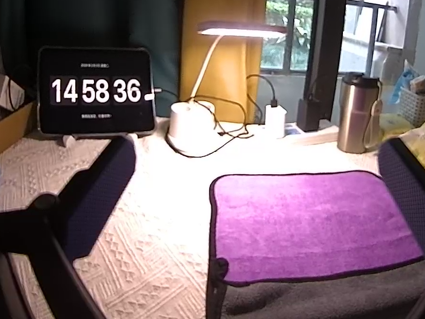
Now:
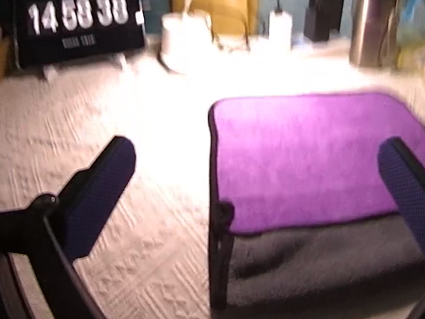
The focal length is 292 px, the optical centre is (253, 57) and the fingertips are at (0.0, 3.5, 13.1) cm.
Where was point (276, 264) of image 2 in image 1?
[260, 306]
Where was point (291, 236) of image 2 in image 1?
[273, 286]
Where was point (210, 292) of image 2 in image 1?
out of view
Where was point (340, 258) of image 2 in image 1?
[312, 303]
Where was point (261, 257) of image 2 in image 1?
[248, 300]
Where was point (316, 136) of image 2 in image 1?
[300, 212]
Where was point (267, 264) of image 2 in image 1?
[252, 306]
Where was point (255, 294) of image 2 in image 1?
out of view
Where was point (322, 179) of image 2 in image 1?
[302, 246]
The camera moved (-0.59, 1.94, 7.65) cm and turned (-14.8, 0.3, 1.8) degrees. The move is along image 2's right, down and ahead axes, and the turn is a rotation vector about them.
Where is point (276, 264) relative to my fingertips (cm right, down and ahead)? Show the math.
In image 1: (260, 306)
Lens distortion: too large to triangulate
Depth by eye ~ 18.7 cm
Right of the camera ~ 1.8 cm
Down from the camera ~ 16.2 cm
Offset = (right, down, depth) - fingertips = (1.8, 16.2, 18.7) - (0.0, 3.5, 13.1) = (1.8, 12.7, 5.6) cm
Between the fingers? no
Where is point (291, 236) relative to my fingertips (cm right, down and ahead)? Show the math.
In image 1: (273, 286)
Lens distortion: too large to triangulate
Depth by eye ~ 21.3 cm
Right of the camera ~ 3.2 cm
Down from the camera ~ 15.2 cm
Offset = (right, down, depth) - fingertips = (3.2, 15.2, 21.3) - (0.0, 3.5, 13.1) = (3.2, 11.7, 8.2) cm
Between the fingers? no
